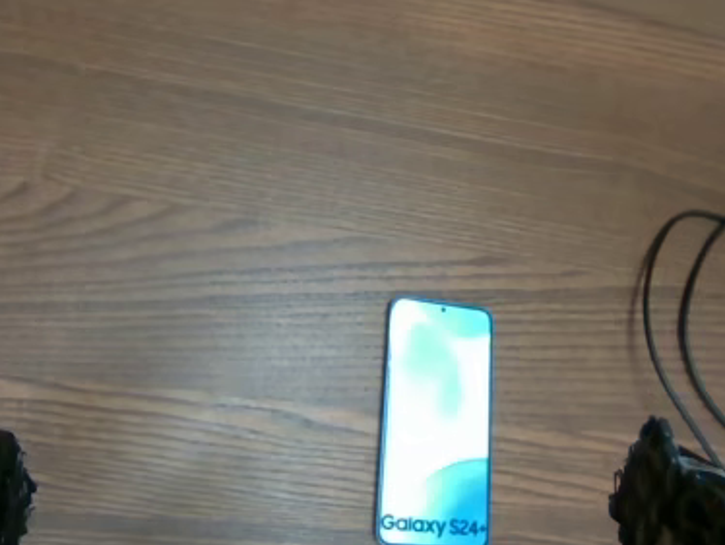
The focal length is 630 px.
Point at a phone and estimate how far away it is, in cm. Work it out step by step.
Location: (435, 483)
Edges: (383, 421), (489, 426)
Apparent size = sqrt((489 - 383)^2 + (426 - 421)^2) = 106 px
True size: about 7.4 cm
Depth = focal length * true size / apparent size = 630 * 7.4 / 106 = 44.0 cm
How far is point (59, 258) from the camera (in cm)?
39.5
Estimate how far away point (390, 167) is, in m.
0.47
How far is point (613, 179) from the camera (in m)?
0.52
